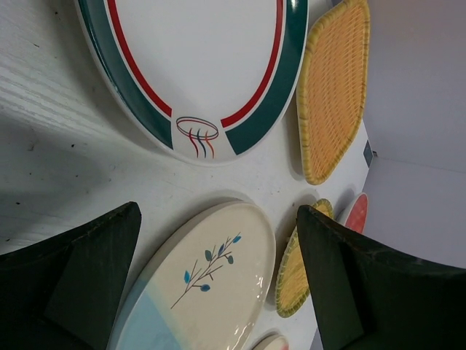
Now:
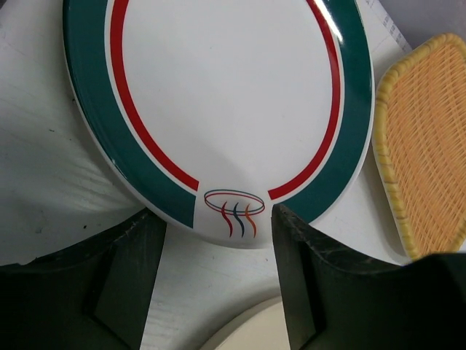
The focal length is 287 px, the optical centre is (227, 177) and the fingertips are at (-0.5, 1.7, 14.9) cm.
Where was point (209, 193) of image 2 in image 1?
[180, 120]
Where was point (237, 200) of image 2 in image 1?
[199, 126]
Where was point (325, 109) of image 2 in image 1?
[267, 51]
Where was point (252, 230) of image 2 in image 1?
[211, 152]
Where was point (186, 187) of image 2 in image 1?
[162, 112]
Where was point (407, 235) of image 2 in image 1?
[307, 159]
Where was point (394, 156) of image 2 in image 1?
[308, 97]
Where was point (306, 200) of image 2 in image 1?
[246, 130]
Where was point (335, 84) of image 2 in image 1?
[278, 28]
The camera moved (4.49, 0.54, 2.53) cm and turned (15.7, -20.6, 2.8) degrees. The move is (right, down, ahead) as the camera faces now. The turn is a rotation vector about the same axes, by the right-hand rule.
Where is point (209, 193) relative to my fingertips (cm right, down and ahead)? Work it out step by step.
Same point in image 1: (180, 120)
Lens distortion: small
Corrected for the turn = (180, 120) rotated by (-15.7, 20.6, -2.8) degrees = (284, 200)
Shift in x = 284 - 209 = 75 px
Pixels from centre = 284 - 227 = 57 px
Depth = (focal length · move right - pixels from centre · move ahead) / shift = (287 · 4.49 - 57 · 2.53) / 75 = (1288.63 - 144.21) / 75 = 1144.42 / 75 = 15.3 cm
Right of the camera = (x - centre x) · depth / focal length = (209 - 227) · 15.3 / 287 = -1.0 cm
Down from the camera = (y - centre y) · depth / focal length = (193 - 177) · 15.3 / 287 = 0.9 cm
Offset = (right, down, depth) - fingertips = (-1.0, 0.9, 15.3) - (-0.5, 1.7, 14.9) = (-0.5, -0.8, 0.4) cm
Between the fingers? maybe
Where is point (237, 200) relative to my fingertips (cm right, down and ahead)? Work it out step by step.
Same point in image 1: (199, 126)
Lens distortion: small
Corrected for the turn = (199, 126) rotated by (-15.7, 20.6, -2.8) degrees = (304, 205)
Shift in x = 304 - 237 = 67 px
Pixels from centre = 304 - 227 = 77 px
Depth = (focal length · move right - pixels from centre · move ahead) / shift = (287 · 4.49 - 77 · 2.53) / 67 = (1288.63 - 194.81) / 67 = 1093.82 / 67 = 16.3 cm
Right of the camera = (x - centre x) · depth / focal length = (237 - 227) · 16.3 / 287 = 0.6 cm
Down from the camera = (y - centre y) · depth / focal length = (200 - 177) · 16.3 / 287 = 1.3 cm
Offset = (right, down, depth) - fingertips = (0.6, 1.3, 16.3) - (-0.5, 1.7, 14.9) = (1.1, -0.4, 1.4) cm
Between the fingers? maybe
